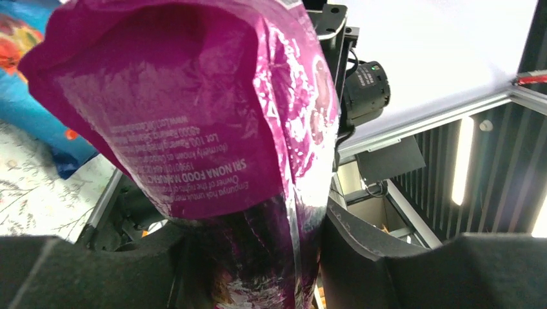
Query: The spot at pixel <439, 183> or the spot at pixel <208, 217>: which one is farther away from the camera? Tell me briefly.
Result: Farther: the spot at pixel <439, 183>
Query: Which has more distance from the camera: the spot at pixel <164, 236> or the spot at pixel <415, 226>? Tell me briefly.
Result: The spot at pixel <415, 226>, I'd say.
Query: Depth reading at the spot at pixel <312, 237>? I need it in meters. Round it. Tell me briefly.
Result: Estimated at 0.09 m.
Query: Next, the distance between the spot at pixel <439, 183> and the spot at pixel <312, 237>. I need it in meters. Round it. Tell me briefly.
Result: Around 4.15 m, point to point.
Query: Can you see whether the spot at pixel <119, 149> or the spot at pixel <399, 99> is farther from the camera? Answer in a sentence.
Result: The farther one is the spot at pixel <399, 99>.
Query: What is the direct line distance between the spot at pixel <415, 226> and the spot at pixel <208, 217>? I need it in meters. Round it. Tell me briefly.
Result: Best guess: 4.73 m.
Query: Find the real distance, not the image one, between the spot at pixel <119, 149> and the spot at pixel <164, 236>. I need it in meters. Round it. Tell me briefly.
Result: Around 0.03 m, point to point.
